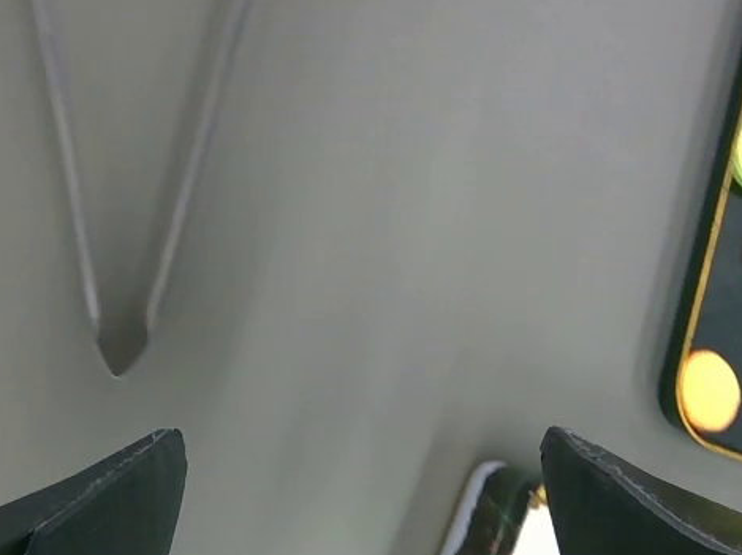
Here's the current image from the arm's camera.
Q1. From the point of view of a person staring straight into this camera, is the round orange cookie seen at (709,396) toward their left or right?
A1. Left.

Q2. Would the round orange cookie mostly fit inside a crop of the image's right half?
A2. Yes.

